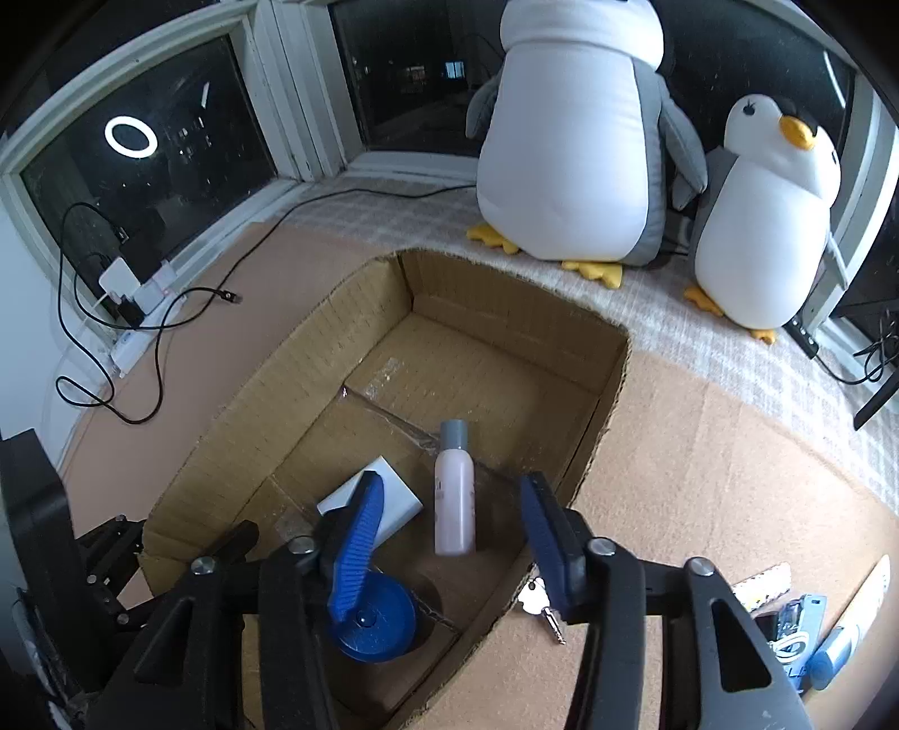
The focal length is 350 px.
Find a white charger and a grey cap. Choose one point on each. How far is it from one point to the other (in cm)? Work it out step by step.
White charger: pixel (402, 503), depth ~ 16.4 cm
Grey cap: pixel (454, 494), depth ~ 16.6 cm
Difference in the image plane ~ 2.6 cm
Depth difference = 16.6 - 16.4 = 0.2 cm
Distance = sqrt(difference in the image plane**2 + depth difference**2) = sqrt(2.6**2 + 0.2**2) = 2.6 cm
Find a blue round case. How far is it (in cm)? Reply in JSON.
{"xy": [374, 624], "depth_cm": 13.5}
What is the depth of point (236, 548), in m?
0.155
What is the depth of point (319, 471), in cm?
20.0
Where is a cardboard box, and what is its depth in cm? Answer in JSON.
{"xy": [293, 388], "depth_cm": 19.6}
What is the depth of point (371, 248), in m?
0.324
